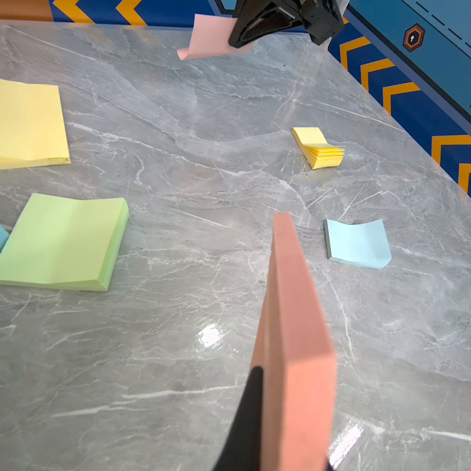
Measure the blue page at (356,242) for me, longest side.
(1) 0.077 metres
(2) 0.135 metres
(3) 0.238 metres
1
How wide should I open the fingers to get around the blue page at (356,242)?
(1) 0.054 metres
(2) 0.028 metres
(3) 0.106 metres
1
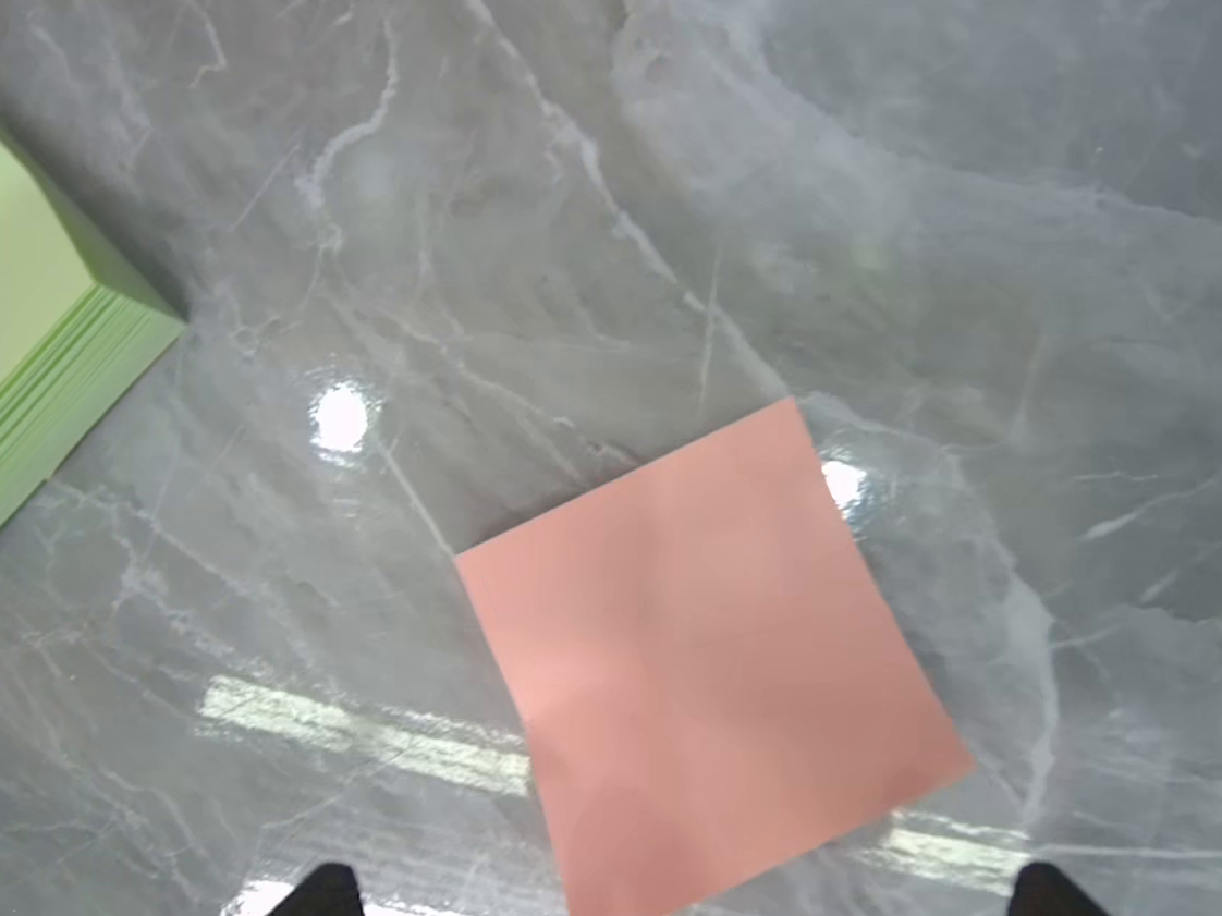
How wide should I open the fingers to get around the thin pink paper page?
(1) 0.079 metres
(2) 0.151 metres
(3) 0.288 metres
1
